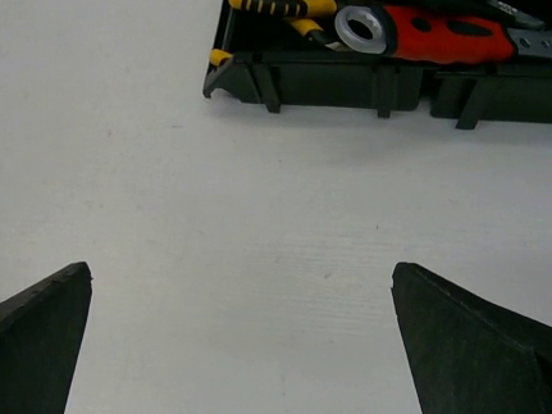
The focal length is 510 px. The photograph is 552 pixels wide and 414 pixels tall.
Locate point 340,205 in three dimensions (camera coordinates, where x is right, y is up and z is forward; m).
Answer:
(0.049, 0.001, 0.392)

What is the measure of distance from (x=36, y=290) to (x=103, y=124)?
1.144 ft

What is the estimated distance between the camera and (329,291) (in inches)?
14.68

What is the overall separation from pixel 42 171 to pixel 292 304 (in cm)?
24.8

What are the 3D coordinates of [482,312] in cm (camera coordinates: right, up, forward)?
(4.2, -2.1, 10.5)

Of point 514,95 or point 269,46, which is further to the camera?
point 269,46

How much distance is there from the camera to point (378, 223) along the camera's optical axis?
384 mm

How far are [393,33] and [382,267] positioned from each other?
6.40 inches

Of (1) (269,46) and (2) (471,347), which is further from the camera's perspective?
(1) (269,46)

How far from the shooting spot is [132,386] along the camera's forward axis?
36.7 cm

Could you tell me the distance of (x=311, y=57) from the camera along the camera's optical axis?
35.2 cm

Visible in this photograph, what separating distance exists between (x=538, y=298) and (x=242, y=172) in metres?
0.233

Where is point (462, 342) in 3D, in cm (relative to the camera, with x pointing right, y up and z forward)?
(3.8, -2.7, 10.5)

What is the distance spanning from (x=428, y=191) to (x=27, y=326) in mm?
331

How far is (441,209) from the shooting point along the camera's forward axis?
38.2 centimetres

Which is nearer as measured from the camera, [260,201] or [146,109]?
[260,201]

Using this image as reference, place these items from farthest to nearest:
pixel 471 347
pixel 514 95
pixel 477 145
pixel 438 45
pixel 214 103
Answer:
pixel 214 103
pixel 477 145
pixel 514 95
pixel 438 45
pixel 471 347

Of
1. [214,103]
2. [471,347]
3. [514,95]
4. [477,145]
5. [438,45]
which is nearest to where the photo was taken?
[471,347]

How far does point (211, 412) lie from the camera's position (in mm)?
356

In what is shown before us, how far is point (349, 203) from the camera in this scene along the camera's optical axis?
39.2cm

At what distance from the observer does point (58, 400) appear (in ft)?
0.400

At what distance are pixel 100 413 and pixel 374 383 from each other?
199 millimetres

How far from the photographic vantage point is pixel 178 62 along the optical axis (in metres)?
0.450
